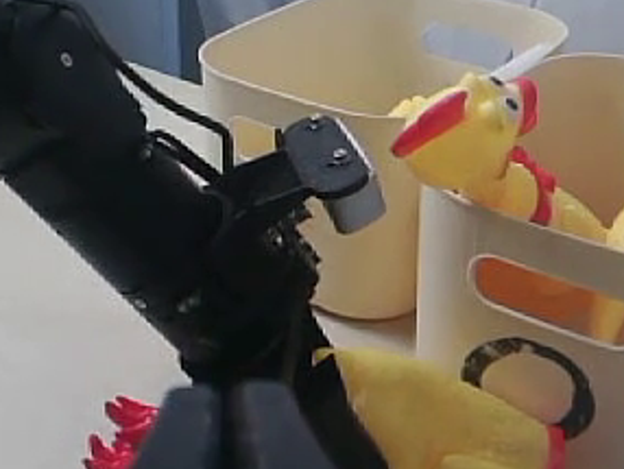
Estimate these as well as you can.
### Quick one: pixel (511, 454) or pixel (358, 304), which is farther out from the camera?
pixel (358, 304)

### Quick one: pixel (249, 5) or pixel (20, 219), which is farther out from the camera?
pixel (249, 5)

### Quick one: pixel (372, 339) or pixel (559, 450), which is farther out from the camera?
pixel (372, 339)

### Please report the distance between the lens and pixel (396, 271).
64.9 cm.

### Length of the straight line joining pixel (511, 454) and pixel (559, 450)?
Around 2.6 cm.

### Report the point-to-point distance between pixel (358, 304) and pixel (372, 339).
Around 2.2 cm.

